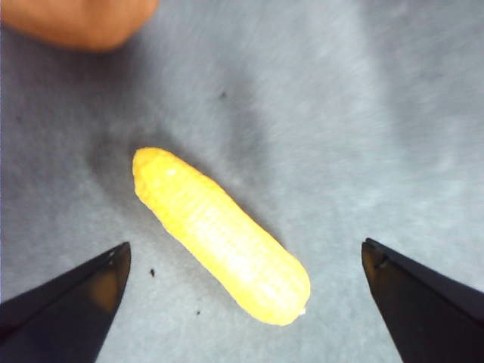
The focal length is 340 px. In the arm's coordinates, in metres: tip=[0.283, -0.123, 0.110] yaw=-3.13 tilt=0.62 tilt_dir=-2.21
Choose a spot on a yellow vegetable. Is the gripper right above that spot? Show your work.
Yellow vegetable: at (223, 234)
Going straight down, the gripper lands at: (199, 251)
Gap right in the image ≈ 0.011 m
Gap up in the image ≈ 0.010 m
Image right, in the arm's axes = (cos(yaw), sin(yaw)) = (cos(-3.13), sin(-3.13)) = (-1.000, -0.012)
Image up, in the arm's axes = (-sin(yaw), cos(yaw)) = (0.012, -1.000)
Move = gap right × image right + gap up × image up = 0.011 × (-1.000, -0.012) + 0.010 × (0.012, -1.000) = (-0.011, -0.010) m
New position = tip + move = (0.283, -0.123) + (-0.011, -0.010) = (0.272, -0.133) m
Distance to move = √((-0.011)² + (-0.010)²) = 0.015 m
Lined up (within 0.02 m)? 0.015 < 0.02, so yes
